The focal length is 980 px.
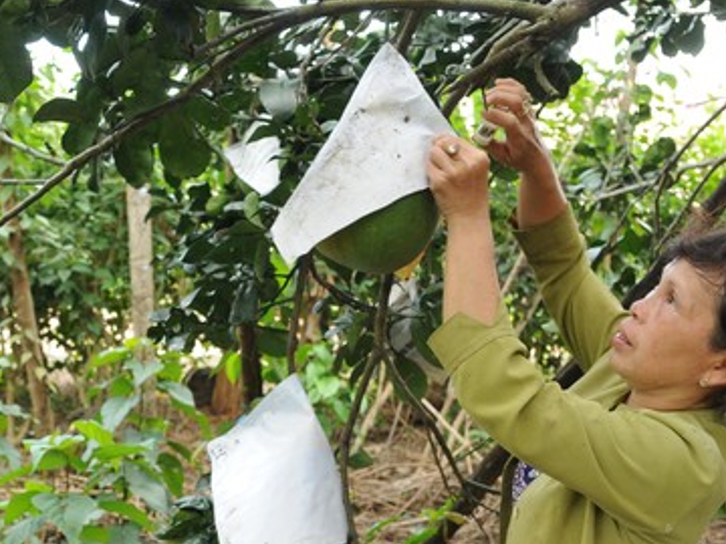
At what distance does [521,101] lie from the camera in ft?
4.15

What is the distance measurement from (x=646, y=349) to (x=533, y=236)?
0.33m

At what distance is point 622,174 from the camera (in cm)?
273

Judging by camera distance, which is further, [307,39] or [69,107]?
[307,39]

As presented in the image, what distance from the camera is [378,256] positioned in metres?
1.04

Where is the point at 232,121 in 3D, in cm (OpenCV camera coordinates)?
(-19, -22, 144)

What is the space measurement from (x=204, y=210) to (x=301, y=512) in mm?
821

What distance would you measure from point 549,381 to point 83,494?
1316 millimetres

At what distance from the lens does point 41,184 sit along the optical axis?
1.28m

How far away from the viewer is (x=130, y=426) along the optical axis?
2.55m

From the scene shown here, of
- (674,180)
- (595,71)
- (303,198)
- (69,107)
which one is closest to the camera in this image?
(303,198)

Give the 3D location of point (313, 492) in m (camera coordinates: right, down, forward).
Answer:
(-0.06, 0.25, 1.10)

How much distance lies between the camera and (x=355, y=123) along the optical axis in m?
1.02

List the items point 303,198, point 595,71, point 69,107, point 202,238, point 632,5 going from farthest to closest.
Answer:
point 595,71, point 632,5, point 202,238, point 69,107, point 303,198

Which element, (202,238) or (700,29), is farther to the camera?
(700,29)

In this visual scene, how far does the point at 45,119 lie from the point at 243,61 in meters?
0.30

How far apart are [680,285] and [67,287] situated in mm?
4292

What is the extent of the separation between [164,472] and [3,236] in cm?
240

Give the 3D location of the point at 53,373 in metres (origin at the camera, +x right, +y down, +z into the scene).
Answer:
(-1.73, 0.57, 5.31)

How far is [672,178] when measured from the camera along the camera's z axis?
2.47m

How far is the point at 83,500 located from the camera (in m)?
2.04

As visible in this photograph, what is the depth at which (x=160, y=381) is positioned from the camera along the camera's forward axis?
7.72ft

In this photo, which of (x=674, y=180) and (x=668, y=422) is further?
(x=674, y=180)
